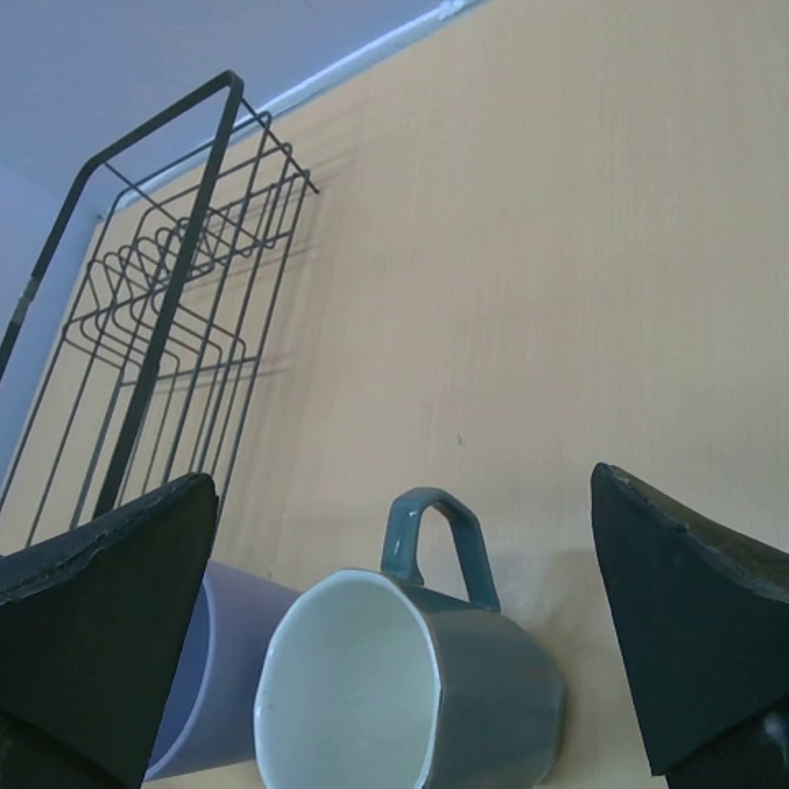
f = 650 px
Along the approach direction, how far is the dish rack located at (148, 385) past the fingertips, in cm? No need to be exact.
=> About 17 centimeters along the axis.
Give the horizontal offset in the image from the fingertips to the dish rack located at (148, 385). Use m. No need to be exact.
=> Approximately 0.15 meters to the left.
